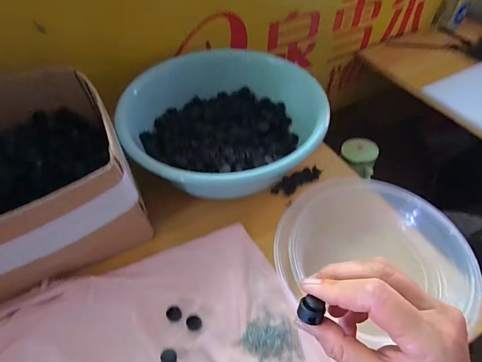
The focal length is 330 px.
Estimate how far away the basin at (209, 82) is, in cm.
49.8
